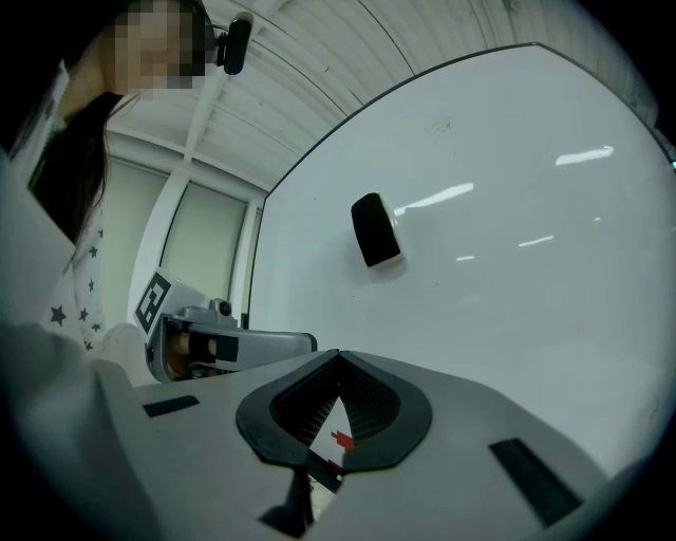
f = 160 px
How far apart are the surface at (398, 376) and the surface at (380, 168) in real space, point to point? Reply in plain English. Answer: Straight-line distance, the surface at (398, 376) to the surface at (380, 168): 32.3 centimeters.
nearer the camera? the surface at (258, 297) or the surface at (333, 227)
Answer in a sentence. Answer: From the camera's viewpoint, the closer of the surface at (258, 297) and the surface at (333, 227) is the surface at (333, 227).
Does the surface at (277, 278) lie beyond 20 centimeters of the camera? Reply YES or NO. Answer: YES
From the camera, how far is the surface at (380, 168)? Answer in a sentence. Answer: The camera sees the surface at (380, 168) at a depth of 27.1 centimeters.
distance from camera to the surface at (398, 376)? Answer in a sentence. Answer: The surface at (398, 376) is at a depth of 6.7 centimeters.
What's the depth of the surface at (248, 389) in this frame? Answer in a sentence. Answer: The surface at (248, 389) has a depth from the camera of 5.4 centimeters.
How far away from the viewer does the surface at (344, 321) sit? Answer in a sentence. Answer: The distance from the camera to the surface at (344, 321) comes out to 26.2 centimeters.
Quick check: how far is the surface at (333, 227) from the surface at (344, 321)? Answer in a sentence. Answer: From the surface at (333, 227) to the surface at (344, 321) it is 18.8 centimeters.
